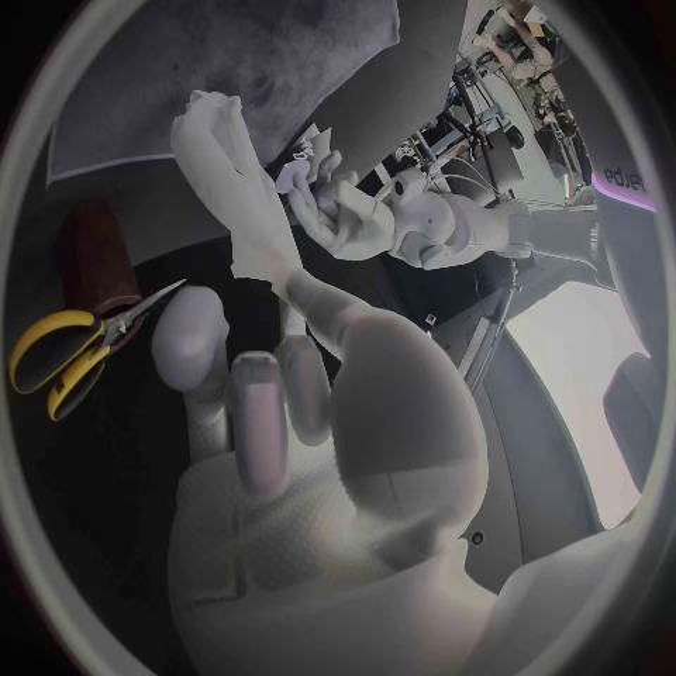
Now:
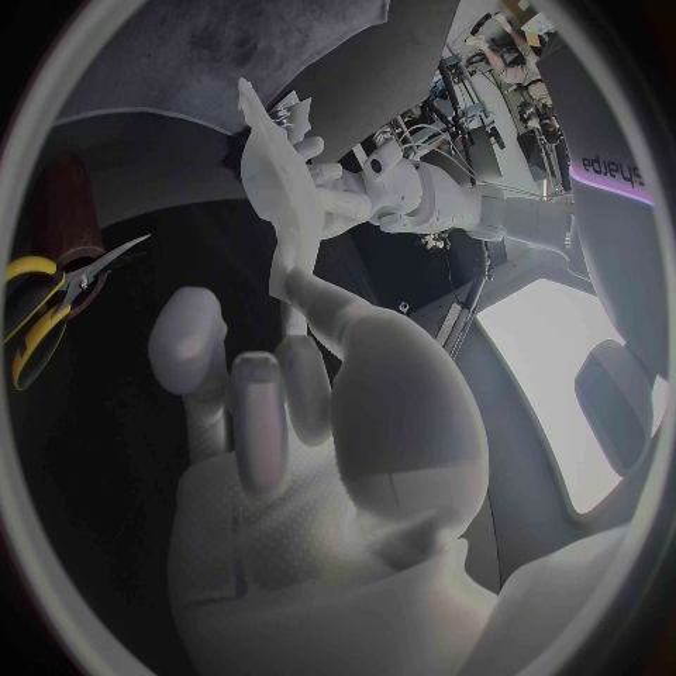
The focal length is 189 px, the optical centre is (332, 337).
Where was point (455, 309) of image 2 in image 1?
[483, 323]
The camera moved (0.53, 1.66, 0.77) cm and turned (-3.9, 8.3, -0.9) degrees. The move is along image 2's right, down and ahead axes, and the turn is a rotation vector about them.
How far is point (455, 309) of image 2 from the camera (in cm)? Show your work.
In image 1: (483, 323)
Lens distortion: too large to triangulate
Depth ≈ 69.7 cm
